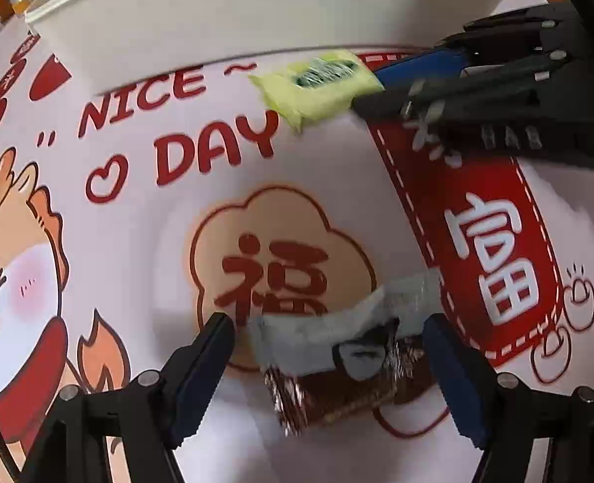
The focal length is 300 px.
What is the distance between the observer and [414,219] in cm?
14.1

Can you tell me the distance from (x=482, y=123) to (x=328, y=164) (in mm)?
87

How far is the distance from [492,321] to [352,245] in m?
0.083

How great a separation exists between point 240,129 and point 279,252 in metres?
0.071

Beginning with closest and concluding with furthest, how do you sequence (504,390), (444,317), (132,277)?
(504,390)
(444,317)
(132,277)

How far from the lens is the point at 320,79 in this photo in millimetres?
148

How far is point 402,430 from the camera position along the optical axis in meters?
0.112

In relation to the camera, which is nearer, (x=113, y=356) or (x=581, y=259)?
(x=113, y=356)

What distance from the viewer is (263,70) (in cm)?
16.6

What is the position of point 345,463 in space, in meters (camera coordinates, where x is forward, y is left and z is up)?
(0.107, -0.019, -0.098)

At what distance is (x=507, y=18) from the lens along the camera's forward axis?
97 millimetres

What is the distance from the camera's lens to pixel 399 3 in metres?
0.135

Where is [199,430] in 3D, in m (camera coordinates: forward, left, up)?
(0.110, 0.044, -0.082)

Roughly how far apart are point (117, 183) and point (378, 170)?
0.455 feet

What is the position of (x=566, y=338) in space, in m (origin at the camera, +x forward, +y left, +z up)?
(0.122, -0.160, -0.060)

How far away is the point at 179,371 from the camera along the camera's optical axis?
0.081 m

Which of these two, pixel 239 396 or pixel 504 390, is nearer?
pixel 504 390

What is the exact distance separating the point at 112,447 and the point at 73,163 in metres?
0.159

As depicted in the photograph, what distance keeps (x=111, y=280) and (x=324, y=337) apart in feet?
0.339

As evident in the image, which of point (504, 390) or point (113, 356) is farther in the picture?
point (113, 356)

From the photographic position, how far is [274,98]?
0.152m

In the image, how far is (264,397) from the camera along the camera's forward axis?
4.56 inches

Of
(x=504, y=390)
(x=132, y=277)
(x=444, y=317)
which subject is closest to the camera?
(x=504, y=390)
